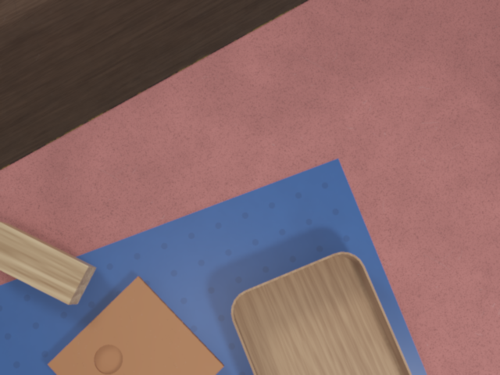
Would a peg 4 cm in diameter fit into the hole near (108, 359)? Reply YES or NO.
NO
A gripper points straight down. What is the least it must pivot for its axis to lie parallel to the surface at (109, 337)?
90°
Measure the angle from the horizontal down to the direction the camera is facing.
81°
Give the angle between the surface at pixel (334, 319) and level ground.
0°
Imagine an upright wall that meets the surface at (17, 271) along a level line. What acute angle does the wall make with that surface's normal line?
0°
